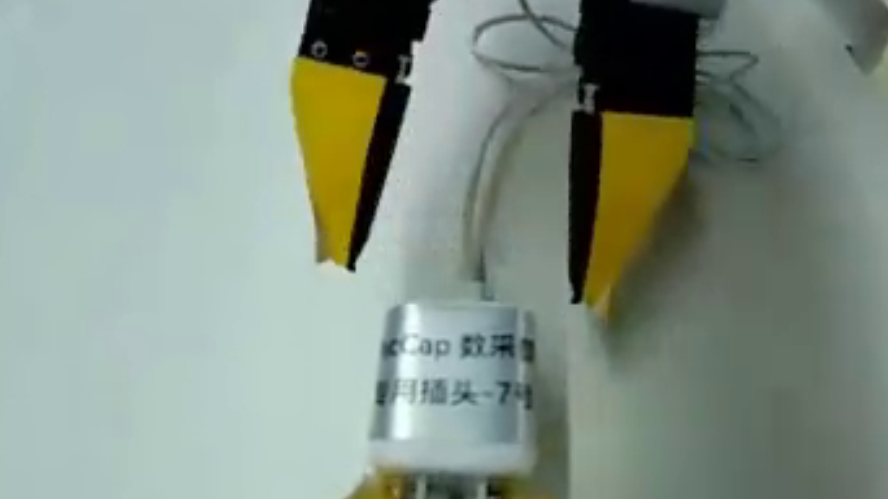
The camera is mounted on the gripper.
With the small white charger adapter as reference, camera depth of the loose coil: farther.
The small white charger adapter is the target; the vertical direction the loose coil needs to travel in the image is down.
